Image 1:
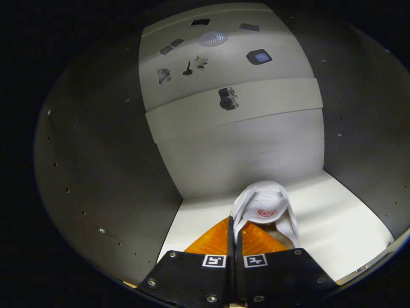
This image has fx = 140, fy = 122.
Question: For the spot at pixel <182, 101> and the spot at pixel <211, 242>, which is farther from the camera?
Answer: The spot at pixel <182, 101>.

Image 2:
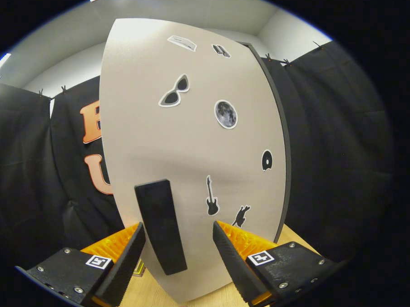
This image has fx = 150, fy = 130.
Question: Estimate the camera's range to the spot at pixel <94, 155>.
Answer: 26.3 in.

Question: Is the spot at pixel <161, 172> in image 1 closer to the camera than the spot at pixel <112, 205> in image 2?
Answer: Yes.

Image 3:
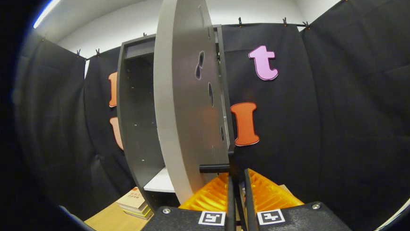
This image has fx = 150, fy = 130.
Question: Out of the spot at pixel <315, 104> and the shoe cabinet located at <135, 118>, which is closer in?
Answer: The shoe cabinet located at <135, 118>.

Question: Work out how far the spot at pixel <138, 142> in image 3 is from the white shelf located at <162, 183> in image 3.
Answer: 7.7 in.

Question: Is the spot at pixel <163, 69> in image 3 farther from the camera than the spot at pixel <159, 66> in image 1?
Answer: No.

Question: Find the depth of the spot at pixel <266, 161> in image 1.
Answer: 9.5 in.

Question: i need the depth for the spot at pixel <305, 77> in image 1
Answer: 6.7 in.

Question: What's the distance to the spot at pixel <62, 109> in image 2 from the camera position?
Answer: 25.0 in.

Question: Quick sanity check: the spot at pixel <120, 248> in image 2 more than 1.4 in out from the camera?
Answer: Yes.

